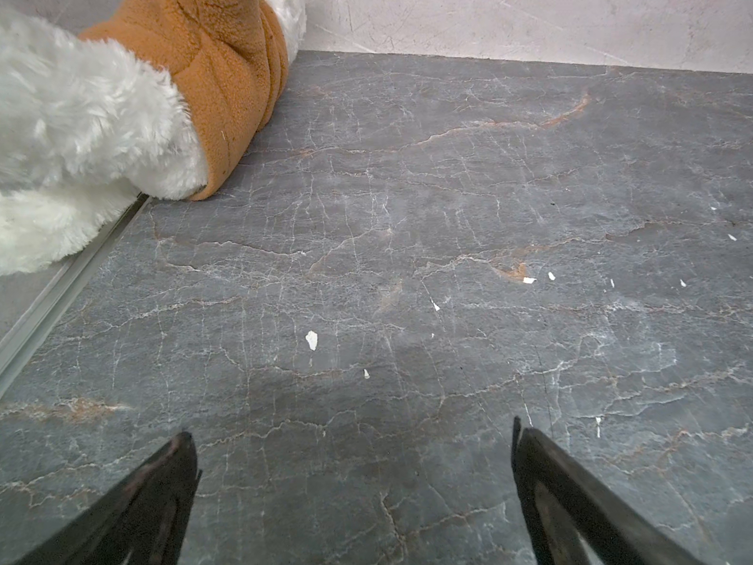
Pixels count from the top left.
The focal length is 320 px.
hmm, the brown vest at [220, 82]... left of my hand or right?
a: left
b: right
a
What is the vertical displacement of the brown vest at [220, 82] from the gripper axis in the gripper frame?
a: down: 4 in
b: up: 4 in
b
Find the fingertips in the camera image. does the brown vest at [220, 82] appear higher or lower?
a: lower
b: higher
b
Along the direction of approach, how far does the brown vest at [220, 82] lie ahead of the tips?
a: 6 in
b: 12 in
a
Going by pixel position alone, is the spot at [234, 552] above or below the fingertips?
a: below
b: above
a
